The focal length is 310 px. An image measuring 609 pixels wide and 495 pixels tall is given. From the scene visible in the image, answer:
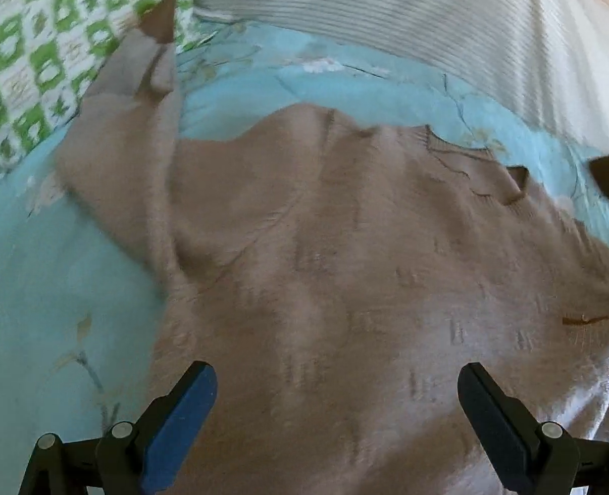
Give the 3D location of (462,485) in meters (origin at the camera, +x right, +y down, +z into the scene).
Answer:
(0.071, 0.110, 0.099)

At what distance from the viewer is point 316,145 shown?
0.216m

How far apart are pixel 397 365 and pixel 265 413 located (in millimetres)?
68

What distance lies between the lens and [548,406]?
4.93 inches

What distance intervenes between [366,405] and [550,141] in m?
0.516

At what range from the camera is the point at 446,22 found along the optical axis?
33.6 centimetres

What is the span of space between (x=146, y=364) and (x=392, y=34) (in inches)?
19.21

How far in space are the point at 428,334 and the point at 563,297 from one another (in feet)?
0.517

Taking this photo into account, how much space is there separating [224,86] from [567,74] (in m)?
0.532

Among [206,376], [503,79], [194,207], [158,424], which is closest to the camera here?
[158,424]

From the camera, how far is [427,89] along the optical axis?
13.70 inches

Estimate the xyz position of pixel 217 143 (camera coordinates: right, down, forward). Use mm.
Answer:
(-68, -82, 229)

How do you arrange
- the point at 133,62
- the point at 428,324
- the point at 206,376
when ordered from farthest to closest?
the point at 133,62, the point at 428,324, the point at 206,376

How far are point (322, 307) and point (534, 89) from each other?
51.8cm

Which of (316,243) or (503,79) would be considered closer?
(316,243)

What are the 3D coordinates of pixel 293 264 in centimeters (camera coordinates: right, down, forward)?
(-0.6, 0.9, 16.9)

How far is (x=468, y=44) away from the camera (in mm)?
351

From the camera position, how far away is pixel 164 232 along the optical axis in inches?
6.33

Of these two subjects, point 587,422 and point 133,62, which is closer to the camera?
point 587,422

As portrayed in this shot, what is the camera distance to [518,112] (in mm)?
404

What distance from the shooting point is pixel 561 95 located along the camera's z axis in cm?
35.3

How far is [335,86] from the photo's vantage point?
314 millimetres

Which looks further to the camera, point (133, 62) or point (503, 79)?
point (503, 79)
